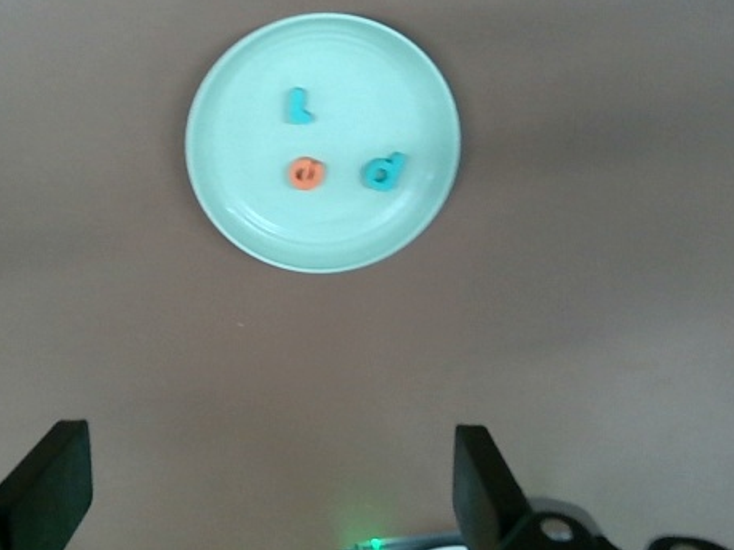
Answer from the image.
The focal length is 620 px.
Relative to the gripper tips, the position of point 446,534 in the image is lower.
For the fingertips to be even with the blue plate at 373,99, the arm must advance 0.31 m.
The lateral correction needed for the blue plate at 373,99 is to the right.
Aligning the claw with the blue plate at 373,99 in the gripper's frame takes 0.05 m right and 0.11 m up.
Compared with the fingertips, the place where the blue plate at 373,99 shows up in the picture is higher.
